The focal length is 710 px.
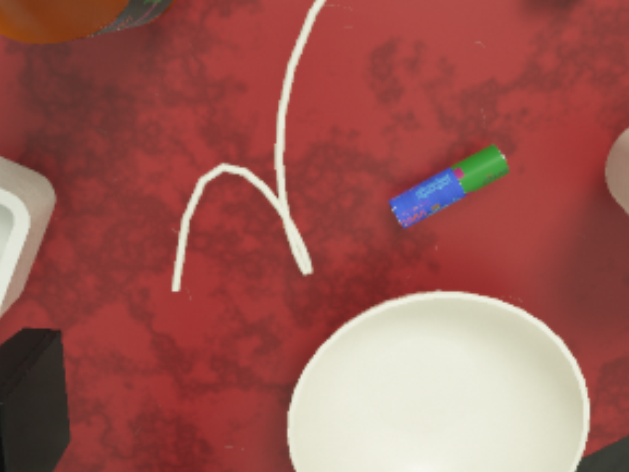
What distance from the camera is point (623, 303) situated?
432 millimetres

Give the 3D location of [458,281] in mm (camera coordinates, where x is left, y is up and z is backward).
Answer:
(-85, -27, -424)

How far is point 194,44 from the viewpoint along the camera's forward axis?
37.5 cm

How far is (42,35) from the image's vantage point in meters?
0.234

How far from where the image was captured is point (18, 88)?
1.244ft

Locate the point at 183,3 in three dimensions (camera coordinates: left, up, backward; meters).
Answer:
(0.069, 0.122, -0.368)

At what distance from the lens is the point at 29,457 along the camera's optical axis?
0.111 meters

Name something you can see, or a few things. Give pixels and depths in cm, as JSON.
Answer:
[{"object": "battery", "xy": [449, 185], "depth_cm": 38.6}, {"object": "bowl", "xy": [440, 399], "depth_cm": 44.6}]

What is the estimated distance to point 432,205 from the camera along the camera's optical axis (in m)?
0.389

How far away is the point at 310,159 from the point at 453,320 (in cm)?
12.8

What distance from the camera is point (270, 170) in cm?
39.9

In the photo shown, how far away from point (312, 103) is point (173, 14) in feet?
0.288

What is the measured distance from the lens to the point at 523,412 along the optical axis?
1.429ft
